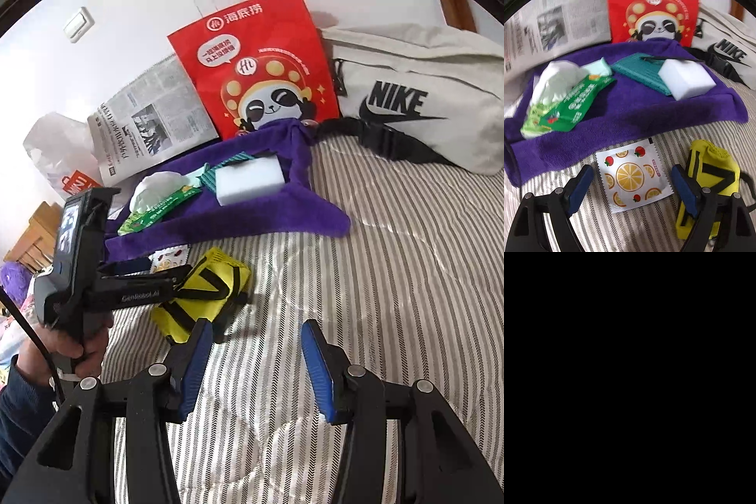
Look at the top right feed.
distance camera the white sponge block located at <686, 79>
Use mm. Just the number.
121
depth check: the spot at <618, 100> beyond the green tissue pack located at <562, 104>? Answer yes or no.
yes
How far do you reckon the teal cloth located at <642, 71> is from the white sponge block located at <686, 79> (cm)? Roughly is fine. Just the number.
7
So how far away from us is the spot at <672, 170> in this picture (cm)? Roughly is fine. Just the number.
11
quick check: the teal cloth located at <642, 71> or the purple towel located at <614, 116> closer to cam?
purple towel
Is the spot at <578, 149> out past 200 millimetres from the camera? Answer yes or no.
no
